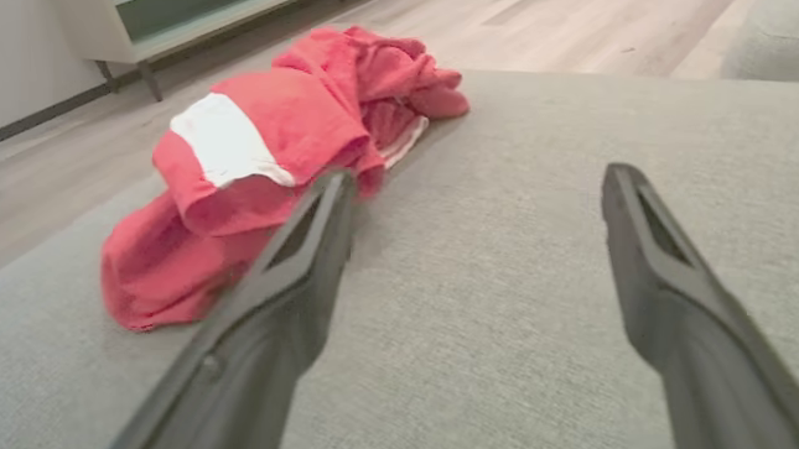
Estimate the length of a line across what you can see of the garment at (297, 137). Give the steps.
Physical size ≈ 24.5 cm
Endpoints: (101, 278), (424, 46)
Size in the image = √((424 - 101)² + (278 - 46)²) = 398 px
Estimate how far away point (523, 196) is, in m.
0.33
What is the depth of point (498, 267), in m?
0.28
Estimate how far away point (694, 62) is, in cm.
137.3
